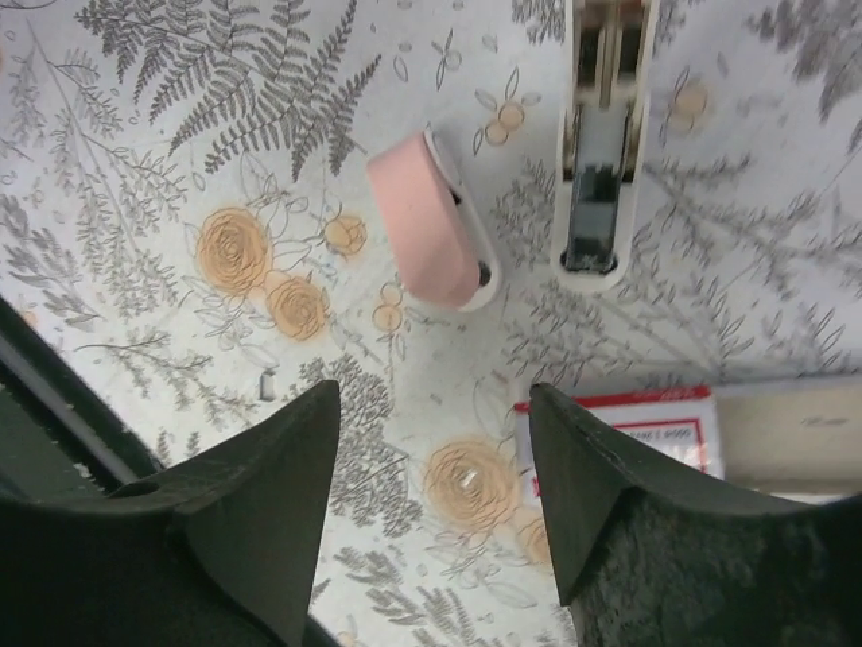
the stapler at 612,33 lateral side vs the fingertips: right
approach-axis distance from fingertips to the stapler at 612,33: 64 mm
